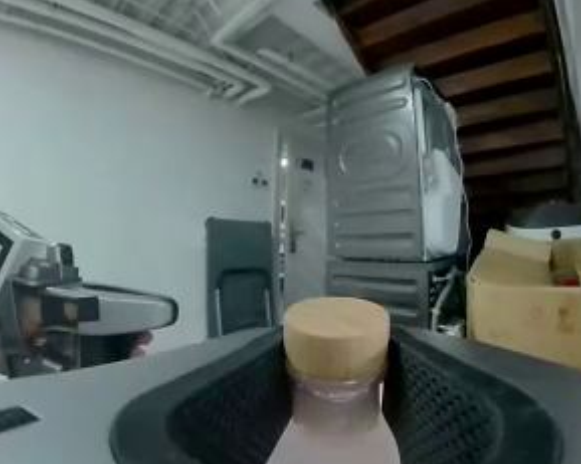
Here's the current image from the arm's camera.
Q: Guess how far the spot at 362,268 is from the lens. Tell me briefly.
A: Estimated at 1.29 m.
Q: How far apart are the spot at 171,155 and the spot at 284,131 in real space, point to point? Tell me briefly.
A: 1.26 m or so.
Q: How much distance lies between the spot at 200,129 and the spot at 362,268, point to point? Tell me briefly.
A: Approximately 1.97 m.
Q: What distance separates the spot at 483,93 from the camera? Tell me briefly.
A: The spot at 483,93 sits about 1.70 m away.
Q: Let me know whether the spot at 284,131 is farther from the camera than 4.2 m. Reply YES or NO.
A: NO
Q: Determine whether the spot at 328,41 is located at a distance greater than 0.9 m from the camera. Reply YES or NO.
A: YES
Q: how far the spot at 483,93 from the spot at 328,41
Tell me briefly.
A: Just about 1.18 m.
